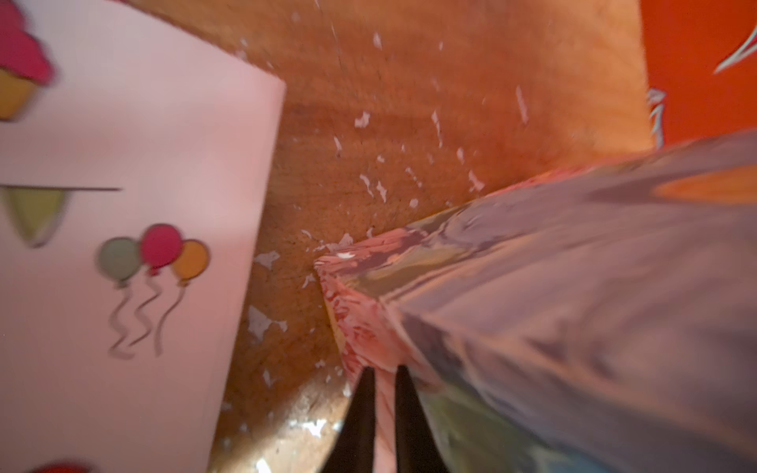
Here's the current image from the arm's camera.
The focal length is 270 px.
To point right at the party bag at (122, 205), the image-frame shift for the gripper is up.
In this image, the depth of the party bag at (122, 205) is roughly seven centimetres.
To center on the party bag at (122, 205), the arm must translate left.
